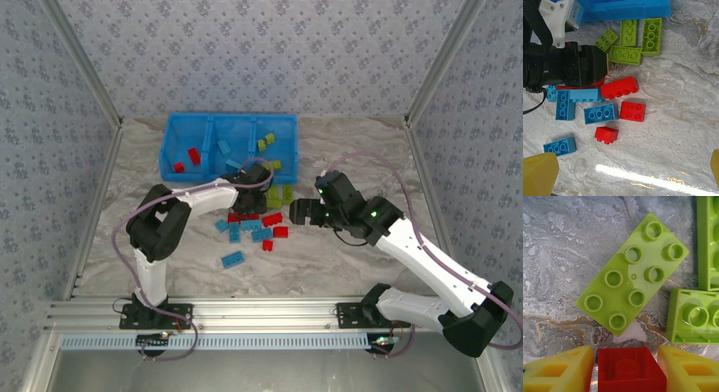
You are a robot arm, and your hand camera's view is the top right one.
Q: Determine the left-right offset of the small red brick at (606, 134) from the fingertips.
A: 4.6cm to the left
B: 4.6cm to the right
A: A: 4.6cm to the left
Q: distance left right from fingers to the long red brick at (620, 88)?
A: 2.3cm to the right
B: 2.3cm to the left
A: B: 2.3cm to the left
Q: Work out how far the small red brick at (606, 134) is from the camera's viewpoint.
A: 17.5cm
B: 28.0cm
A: B: 28.0cm
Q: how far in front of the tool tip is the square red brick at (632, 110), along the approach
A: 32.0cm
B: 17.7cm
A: B: 17.7cm
